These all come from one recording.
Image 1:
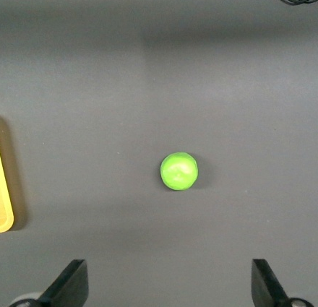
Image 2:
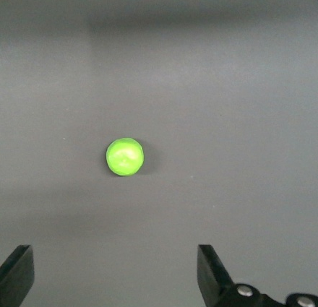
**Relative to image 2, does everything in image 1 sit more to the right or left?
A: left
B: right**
B

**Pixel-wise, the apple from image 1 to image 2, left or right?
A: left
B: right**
A

